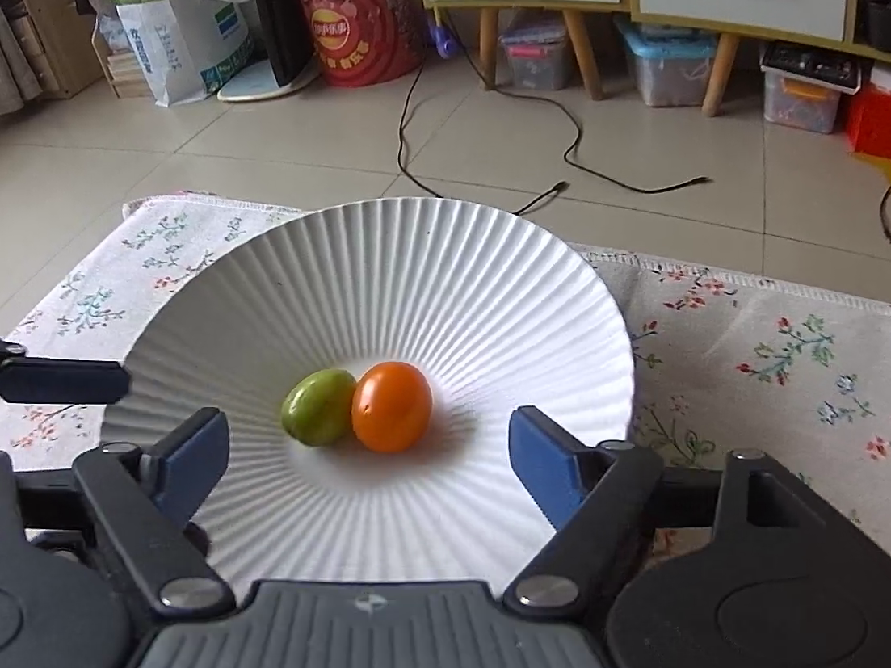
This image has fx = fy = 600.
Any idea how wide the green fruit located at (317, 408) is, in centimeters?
~2.6 cm
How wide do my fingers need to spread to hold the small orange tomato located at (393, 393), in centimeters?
~3.0 cm
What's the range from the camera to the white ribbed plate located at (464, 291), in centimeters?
~26.1 cm
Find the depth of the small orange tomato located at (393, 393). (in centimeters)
~22.0 cm
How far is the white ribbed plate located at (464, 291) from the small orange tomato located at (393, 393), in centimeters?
~6.4 cm
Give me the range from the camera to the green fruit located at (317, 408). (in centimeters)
~22.8 cm
